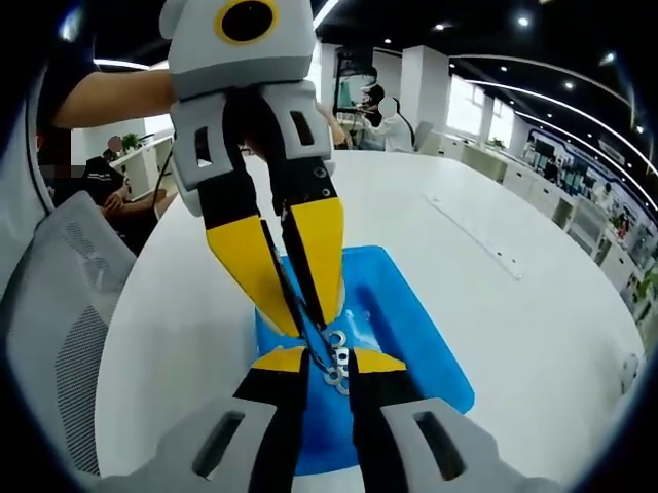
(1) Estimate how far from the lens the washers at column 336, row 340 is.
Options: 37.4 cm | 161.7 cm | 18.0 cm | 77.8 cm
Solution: 18.0 cm
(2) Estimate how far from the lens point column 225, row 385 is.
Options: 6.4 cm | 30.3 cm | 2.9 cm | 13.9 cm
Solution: 13.9 cm
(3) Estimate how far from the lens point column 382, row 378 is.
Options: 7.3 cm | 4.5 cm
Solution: 7.3 cm
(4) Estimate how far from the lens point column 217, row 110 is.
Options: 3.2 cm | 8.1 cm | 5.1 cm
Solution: 8.1 cm
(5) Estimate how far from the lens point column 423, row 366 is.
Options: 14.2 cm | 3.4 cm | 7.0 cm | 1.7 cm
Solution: 14.2 cm
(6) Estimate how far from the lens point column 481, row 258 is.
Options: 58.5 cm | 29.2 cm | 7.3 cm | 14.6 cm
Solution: 29.2 cm
